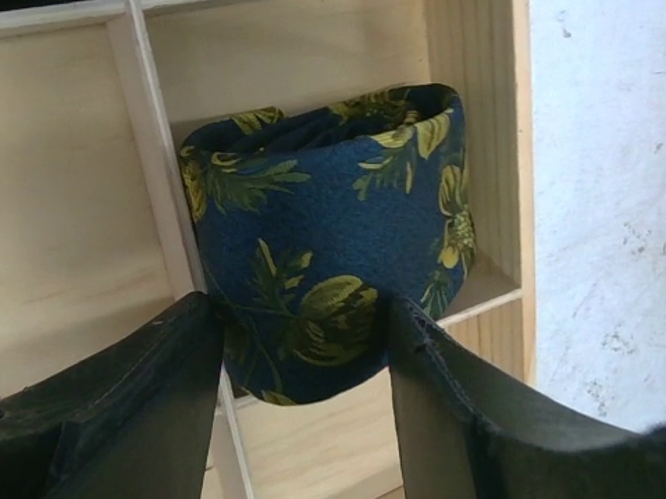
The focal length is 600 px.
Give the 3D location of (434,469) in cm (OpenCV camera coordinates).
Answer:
(1.4, 3.0, 8.3)

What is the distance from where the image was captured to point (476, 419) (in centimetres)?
7.4

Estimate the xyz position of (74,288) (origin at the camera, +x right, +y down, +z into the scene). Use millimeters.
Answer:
(-81, 12, 187)

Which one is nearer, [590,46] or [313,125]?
[313,125]

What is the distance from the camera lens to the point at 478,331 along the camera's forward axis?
242 millimetres

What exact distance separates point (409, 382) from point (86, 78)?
0.13 m

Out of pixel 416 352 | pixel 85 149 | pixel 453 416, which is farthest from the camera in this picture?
pixel 85 149

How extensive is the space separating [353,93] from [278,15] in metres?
0.04

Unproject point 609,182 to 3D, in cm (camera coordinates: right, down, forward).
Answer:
(13.1, -3.2, 28.6)

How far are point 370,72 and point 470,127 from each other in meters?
0.04

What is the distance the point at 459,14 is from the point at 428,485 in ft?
0.52

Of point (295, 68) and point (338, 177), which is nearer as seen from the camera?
point (338, 177)

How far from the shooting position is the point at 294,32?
195 mm

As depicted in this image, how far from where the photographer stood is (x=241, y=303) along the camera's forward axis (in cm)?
14.0

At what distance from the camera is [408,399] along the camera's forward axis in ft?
0.36

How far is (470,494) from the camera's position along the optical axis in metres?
0.06

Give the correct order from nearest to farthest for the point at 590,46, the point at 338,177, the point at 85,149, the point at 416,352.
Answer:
the point at 416,352 → the point at 338,177 → the point at 85,149 → the point at 590,46

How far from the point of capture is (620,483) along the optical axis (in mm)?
38

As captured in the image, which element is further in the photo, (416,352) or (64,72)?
(64,72)

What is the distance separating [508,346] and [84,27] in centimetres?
17.9

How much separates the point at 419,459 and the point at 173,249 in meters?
0.10

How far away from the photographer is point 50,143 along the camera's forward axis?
17.2cm

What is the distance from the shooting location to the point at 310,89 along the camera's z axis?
0.20m
